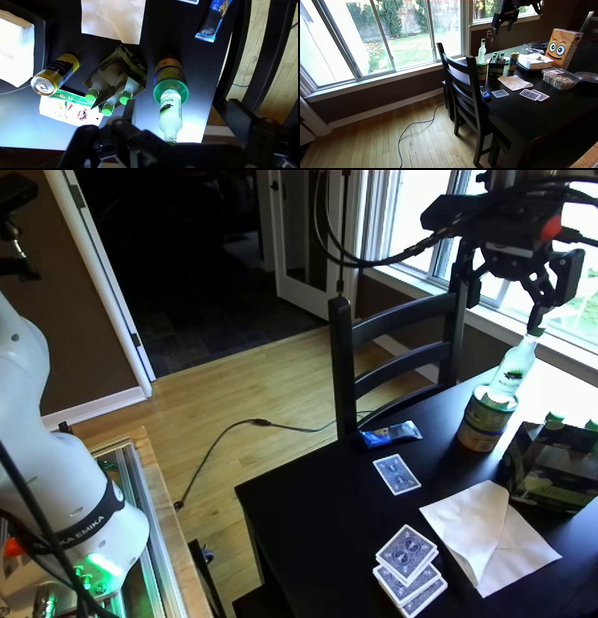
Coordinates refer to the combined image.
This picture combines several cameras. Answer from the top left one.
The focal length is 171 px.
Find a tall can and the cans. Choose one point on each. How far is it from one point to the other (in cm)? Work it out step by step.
Tall can: at (55, 74), depth ≈ 41.6 cm
Cans: at (169, 70), depth ≈ 42.9 cm
Gap in the image plane ≈ 27.8 cm
Depth gap = 42.9 − 41.6 = 1.3 cm
Straight-line distance = √(gap in the image plane² + depth gap²) = √(27.8² + 1.3²) = 27.8 cm
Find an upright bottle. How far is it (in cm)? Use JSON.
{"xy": [170, 112], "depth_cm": 33.4}
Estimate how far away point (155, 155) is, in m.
0.080
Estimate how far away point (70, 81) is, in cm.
56.1
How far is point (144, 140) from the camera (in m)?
0.091
